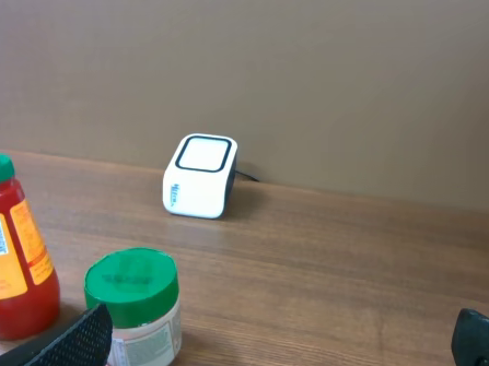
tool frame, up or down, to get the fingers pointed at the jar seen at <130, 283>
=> In the gripper frame, the vertical direction toward the jar seen at <130, 283> is down.
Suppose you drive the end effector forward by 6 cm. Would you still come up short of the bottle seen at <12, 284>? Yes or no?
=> Yes
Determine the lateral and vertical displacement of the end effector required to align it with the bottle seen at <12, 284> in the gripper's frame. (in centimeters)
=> It's 21.0 cm to the left and 10.5 cm down.
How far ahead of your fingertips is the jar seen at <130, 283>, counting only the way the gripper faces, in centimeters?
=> Close to 13.1 cm.
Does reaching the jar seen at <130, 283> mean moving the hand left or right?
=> Left, I think.
